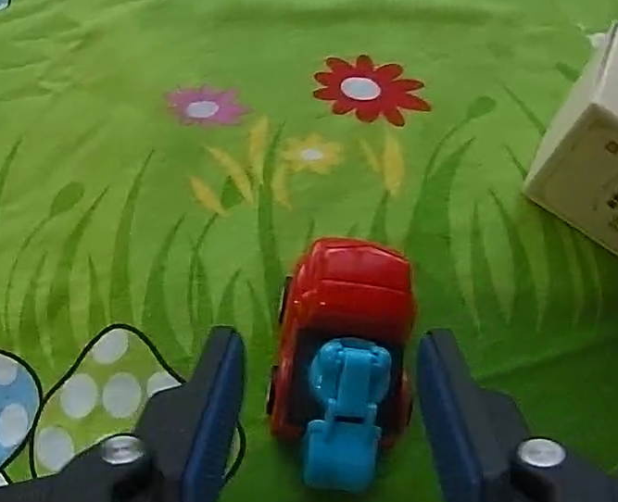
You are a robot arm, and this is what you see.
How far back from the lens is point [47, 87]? About 18.5 cm
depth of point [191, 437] About 8.6 cm
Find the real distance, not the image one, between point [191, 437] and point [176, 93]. About 13.5 cm
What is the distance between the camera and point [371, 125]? About 19.3 cm
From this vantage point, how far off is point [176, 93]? About 18.9 cm
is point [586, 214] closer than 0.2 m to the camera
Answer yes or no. Yes
